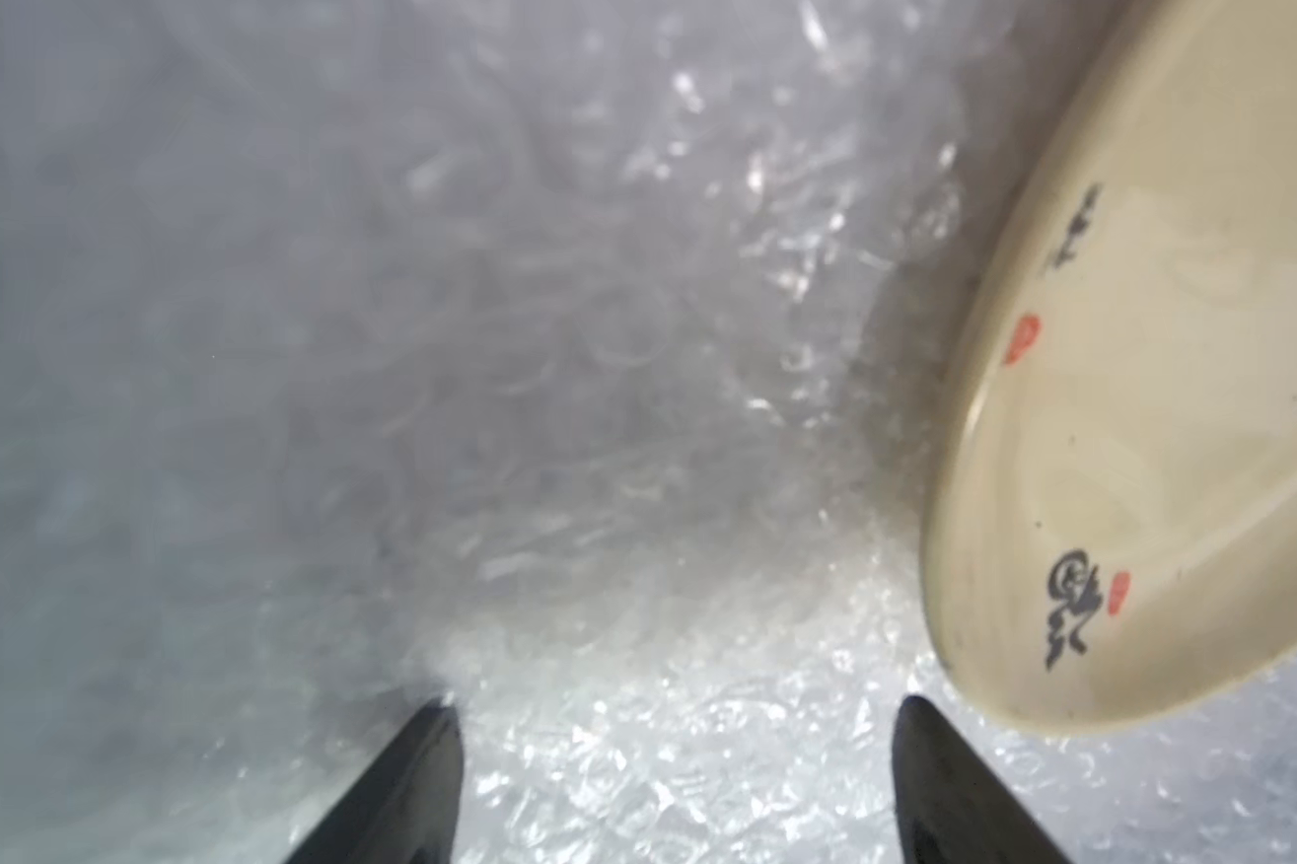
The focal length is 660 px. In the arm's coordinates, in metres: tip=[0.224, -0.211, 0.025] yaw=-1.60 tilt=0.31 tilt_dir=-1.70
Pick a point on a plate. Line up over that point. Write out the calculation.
Plate: pixel (1290, 288)
Spot straight below the gripper: (668, 668)
Offset right in the picture ≈ 0.100 m
Offset up in the picture ≈ 0.050 m
Picture right, in the arm's axes = (cos(yaw), sin(yaw)) = (cos(-1.60), sin(-1.60)) = (-0.029, -1.000)
Picture up, in the arm's axes = (-sin(yaw), cos(yaw)) = (1.000, -0.029)
Move = offset right × picture right + offset up × picture up = 0.100 × (-0.029, -1.000) + 0.050 × (1.000, -0.029) = (0.047, -0.101) m
New position = tip + move = (0.224, -0.211) + (0.047, -0.101) = (0.271, -0.312) m
Distance to move = √(0.047² + (-0.101)²) = 0.111 m
Lined up before the move (within 0.02 m)? 0.111 ≥ 0.02, so no
